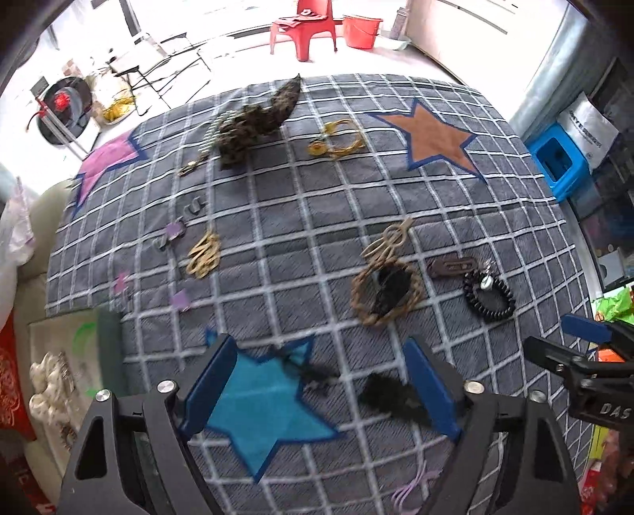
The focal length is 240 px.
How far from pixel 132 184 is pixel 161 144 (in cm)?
6.9

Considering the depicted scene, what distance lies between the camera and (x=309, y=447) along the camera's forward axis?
0.152m

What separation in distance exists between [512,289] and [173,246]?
1.089ft

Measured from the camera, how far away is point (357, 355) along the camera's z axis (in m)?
0.174

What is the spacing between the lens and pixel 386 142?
0.239m

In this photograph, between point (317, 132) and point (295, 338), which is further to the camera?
point (317, 132)

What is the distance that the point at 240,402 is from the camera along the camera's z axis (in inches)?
6.39

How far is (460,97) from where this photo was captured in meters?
0.285

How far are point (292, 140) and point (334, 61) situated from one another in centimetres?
163.6

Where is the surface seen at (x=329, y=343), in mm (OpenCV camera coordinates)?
(7, 54, 177)

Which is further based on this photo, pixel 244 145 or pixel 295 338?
pixel 244 145

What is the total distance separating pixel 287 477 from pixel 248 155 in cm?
30.5

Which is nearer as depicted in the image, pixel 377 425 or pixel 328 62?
pixel 377 425

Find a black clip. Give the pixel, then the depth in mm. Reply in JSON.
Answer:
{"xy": [390, 396], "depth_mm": 160}

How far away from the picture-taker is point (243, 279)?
19.1 centimetres

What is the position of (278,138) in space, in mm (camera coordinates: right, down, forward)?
(-45, -146, 239)

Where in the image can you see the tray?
(59, 337)

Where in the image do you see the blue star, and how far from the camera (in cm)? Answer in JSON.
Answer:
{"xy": [262, 411], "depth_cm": 16.1}

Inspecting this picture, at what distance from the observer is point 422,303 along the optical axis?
18.6cm

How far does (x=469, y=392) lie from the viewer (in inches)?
2.53
